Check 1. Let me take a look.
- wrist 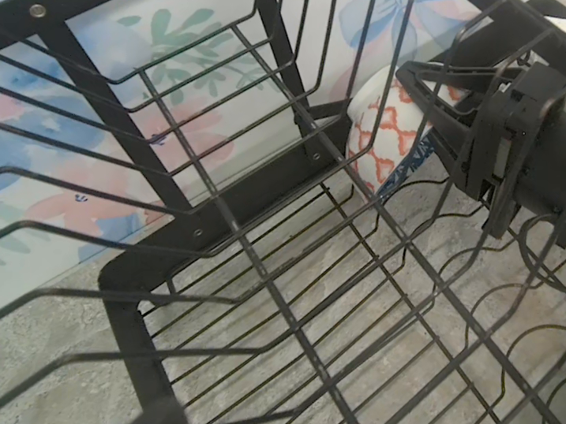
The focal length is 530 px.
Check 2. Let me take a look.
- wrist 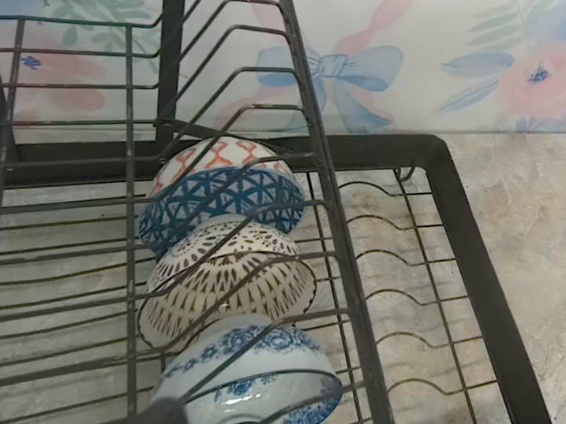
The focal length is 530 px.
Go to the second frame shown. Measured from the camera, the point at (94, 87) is 51.7 cm away.
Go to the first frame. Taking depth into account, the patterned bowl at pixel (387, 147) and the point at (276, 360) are 16.7 cm apart.
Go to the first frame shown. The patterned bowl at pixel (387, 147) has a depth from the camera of 32.5 cm.
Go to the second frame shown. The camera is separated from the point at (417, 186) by 53.4 cm.
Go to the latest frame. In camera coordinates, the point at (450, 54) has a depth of 52.3 cm.
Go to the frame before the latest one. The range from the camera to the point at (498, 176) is 27.2 cm.
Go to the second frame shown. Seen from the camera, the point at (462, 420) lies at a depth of 43.3 cm.
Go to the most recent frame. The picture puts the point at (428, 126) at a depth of 61.7 cm.
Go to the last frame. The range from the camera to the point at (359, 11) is 46.9 cm.
